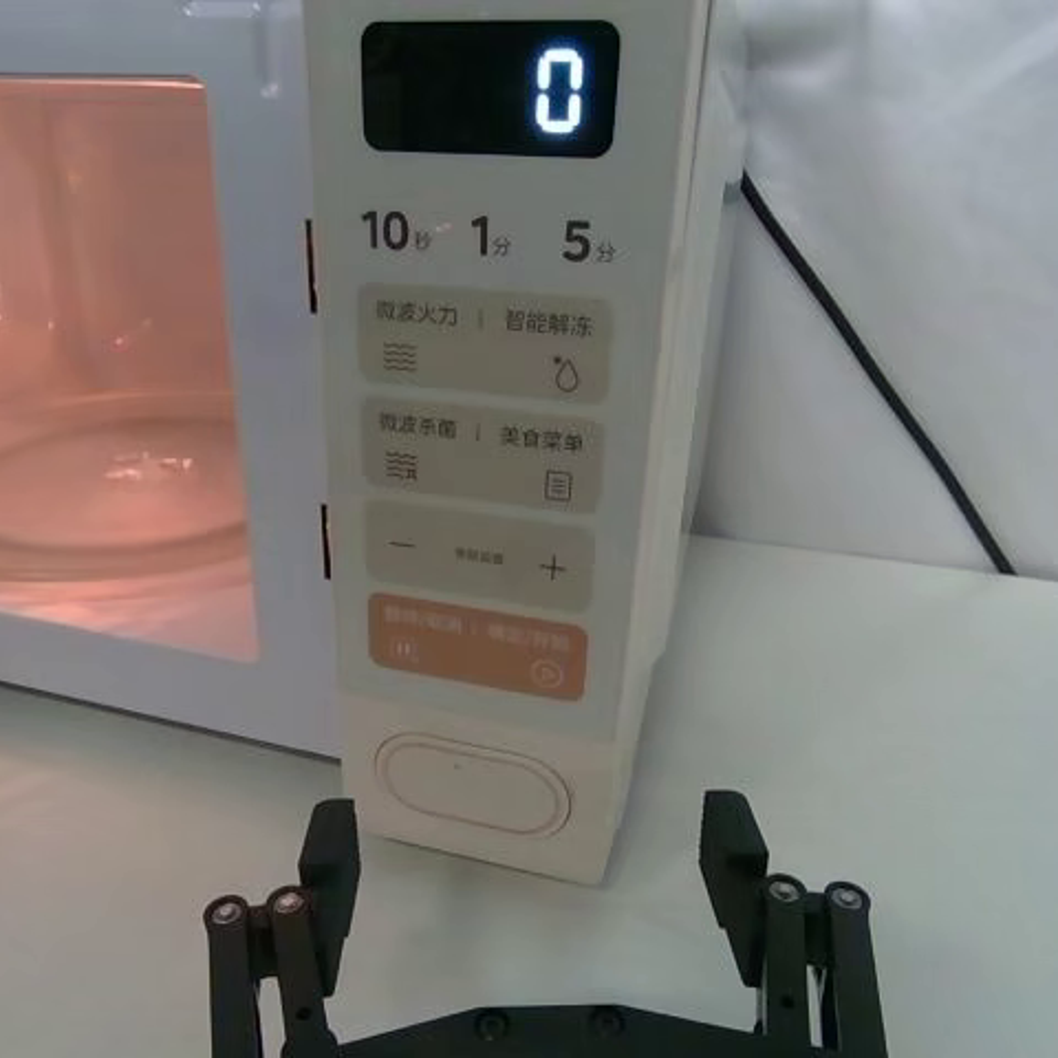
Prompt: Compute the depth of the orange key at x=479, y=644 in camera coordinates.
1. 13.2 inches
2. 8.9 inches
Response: 2.

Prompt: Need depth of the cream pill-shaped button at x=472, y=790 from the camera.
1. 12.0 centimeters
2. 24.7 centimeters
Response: 2.

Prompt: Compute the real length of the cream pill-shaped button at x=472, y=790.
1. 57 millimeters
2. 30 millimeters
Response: 1.

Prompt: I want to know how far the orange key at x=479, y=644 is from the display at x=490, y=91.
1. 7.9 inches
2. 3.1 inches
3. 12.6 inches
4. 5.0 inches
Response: 4.

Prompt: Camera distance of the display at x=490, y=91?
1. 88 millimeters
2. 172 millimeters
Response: 2.

